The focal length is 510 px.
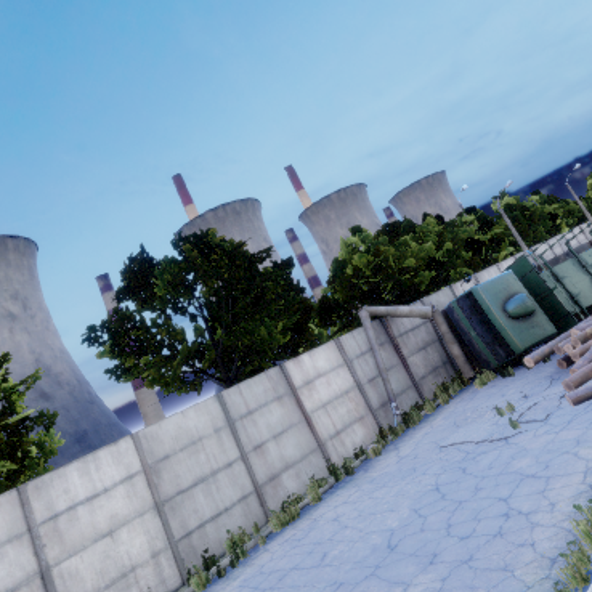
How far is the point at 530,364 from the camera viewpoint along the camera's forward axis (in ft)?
55.9

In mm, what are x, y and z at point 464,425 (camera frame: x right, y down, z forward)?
(4766, 3623, 16273)

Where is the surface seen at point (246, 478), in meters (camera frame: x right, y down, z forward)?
(-1.54, 5.10, 15.55)

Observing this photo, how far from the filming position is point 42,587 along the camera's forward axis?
454 inches

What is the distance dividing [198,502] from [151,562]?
1774mm

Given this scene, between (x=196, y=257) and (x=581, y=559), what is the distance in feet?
48.2

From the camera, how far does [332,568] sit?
1062 cm

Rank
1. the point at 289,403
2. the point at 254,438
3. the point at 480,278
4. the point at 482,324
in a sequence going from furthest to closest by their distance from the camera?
1. the point at 480,278
2. the point at 482,324
3. the point at 289,403
4. the point at 254,438

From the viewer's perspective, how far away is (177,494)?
14094 mm

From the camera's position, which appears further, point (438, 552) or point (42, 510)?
point (42, 510)

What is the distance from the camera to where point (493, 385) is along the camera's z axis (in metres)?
19.8

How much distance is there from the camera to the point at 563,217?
72.2 metres

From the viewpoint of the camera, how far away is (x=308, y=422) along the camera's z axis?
17.8 metres

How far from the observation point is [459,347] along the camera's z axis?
21936mm

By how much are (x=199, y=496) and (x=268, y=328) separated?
26.7 feet

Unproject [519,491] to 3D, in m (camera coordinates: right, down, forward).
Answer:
(3.90, 3.39, 10.31)

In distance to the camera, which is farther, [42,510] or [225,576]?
[225,576]

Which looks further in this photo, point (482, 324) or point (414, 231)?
point (414, 231)

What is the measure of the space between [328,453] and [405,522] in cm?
667

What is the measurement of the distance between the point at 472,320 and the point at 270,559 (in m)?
12.4

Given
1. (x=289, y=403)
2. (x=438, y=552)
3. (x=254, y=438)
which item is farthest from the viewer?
(x=289, y=403)

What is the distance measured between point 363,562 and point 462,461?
4.13m

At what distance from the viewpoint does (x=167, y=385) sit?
1973cm
